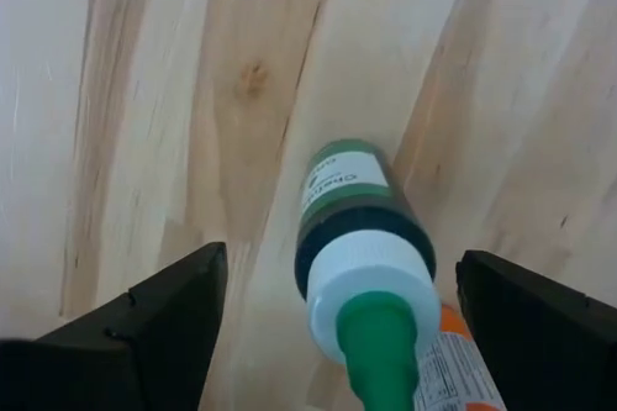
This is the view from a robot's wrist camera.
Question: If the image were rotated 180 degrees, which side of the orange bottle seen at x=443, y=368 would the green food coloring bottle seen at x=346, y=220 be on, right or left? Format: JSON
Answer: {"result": "right"}

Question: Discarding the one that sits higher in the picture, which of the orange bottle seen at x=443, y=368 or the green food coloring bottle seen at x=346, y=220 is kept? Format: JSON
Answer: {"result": "the orange bottle"}

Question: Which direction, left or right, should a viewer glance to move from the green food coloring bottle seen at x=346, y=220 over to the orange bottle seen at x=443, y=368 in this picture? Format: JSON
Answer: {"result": "right"}

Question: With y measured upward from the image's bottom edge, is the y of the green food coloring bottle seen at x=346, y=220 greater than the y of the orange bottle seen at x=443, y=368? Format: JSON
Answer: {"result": "yes"}

